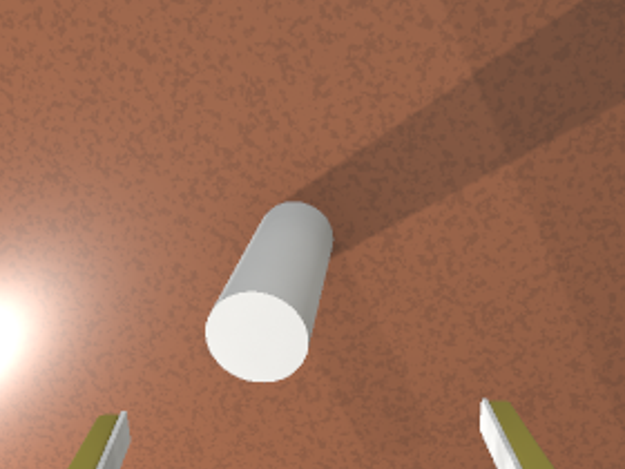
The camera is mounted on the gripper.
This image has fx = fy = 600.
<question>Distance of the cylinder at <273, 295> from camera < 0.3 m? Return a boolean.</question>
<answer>True</answer>
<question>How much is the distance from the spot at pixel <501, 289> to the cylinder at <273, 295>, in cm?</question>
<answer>13.0 cm.</answer>
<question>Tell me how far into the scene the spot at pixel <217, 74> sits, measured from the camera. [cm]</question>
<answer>25.8 cm.</answer>
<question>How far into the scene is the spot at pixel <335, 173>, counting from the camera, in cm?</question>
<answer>26.9 cm.</answer>
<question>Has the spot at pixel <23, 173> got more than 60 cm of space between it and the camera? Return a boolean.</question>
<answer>False</answer>
